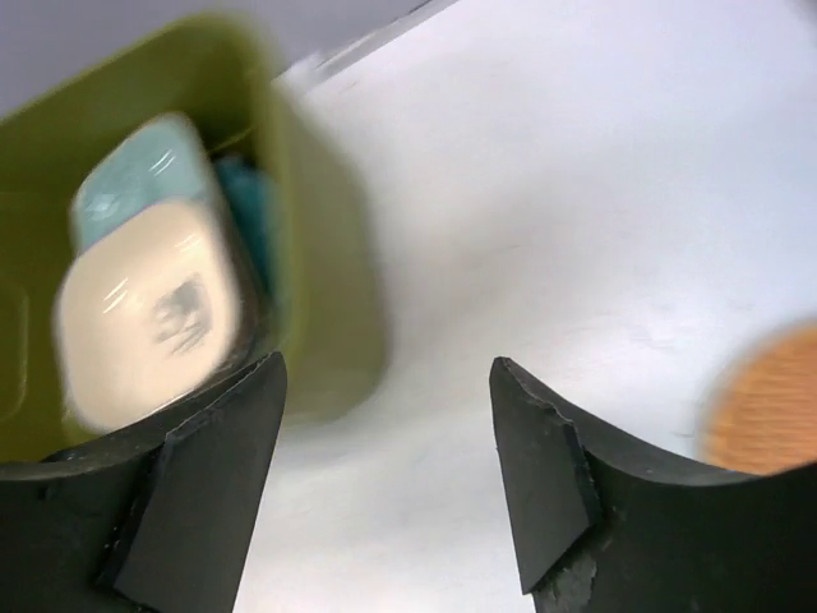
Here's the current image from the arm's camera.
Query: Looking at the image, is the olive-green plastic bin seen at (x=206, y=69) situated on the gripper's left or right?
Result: Confirmed: left.
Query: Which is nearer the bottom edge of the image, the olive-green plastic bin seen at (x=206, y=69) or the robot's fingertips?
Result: The robot's fingertips are closer to the bottom edge than the olive-green plastic bin seen at (x=206, y=69).
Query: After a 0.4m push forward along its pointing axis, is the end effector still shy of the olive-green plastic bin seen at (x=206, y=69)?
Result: No
